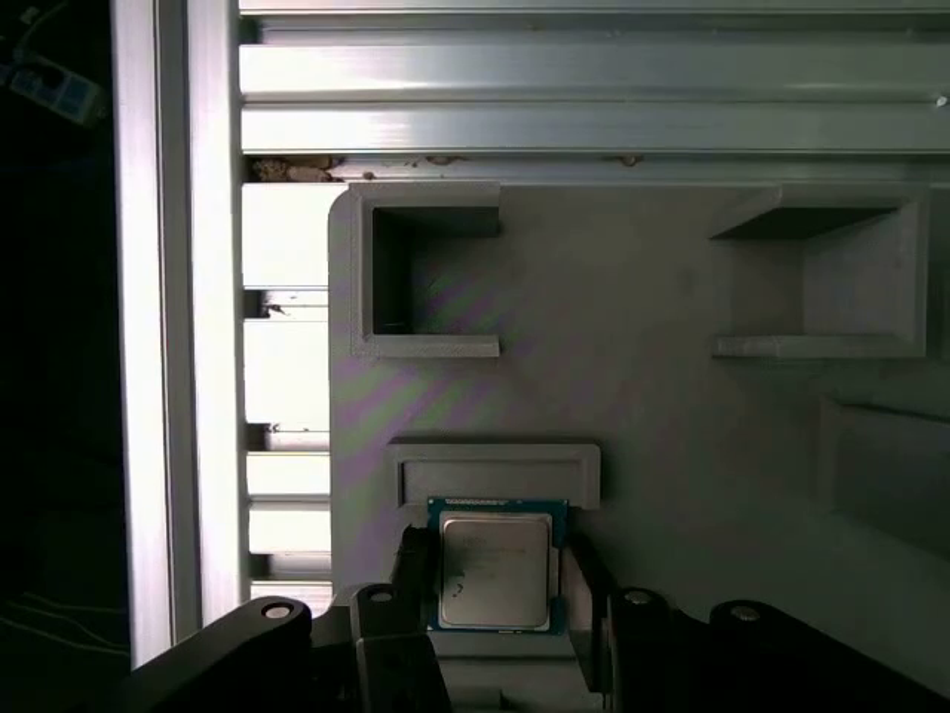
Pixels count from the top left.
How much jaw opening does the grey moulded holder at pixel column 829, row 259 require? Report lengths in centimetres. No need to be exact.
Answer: Best guess: 5 cm.
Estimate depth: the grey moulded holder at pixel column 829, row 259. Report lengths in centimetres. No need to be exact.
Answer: Looks like 15 cm.
